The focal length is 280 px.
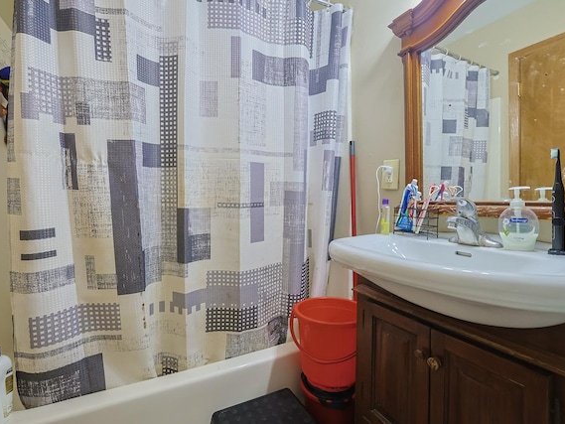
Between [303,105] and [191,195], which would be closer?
[191,195]

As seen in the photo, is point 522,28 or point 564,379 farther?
point 522,28

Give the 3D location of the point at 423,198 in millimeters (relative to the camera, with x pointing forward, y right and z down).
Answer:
(1144, 576, -57)

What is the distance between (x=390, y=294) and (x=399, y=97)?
2.92 feet

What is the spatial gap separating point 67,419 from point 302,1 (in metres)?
1.83

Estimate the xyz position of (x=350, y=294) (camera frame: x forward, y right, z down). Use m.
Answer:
(1.46, 0.35, 0.43)

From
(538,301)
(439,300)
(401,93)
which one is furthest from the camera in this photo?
(401,93)

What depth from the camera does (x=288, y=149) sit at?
4.35 feet

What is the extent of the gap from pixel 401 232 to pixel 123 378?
116 cm

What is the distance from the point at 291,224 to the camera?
1.34 meters

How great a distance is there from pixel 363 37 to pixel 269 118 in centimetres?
65

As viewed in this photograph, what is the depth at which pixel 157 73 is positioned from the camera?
1.09 m

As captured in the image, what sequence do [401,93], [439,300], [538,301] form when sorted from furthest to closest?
[401,93]
[439,300]
[538,301]

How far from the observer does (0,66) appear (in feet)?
4.54

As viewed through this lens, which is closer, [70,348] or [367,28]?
[70,348]

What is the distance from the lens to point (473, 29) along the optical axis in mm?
980

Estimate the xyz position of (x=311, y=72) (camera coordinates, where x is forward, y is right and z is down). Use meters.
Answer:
(1.43, 0.15, -0.70)

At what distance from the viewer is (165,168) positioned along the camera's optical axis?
3.64ft

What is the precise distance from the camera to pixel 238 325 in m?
1.21

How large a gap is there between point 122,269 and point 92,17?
0.85 m

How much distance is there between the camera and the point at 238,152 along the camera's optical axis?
118cm

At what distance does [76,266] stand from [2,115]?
0.89 m

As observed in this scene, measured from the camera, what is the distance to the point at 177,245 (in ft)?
3.67
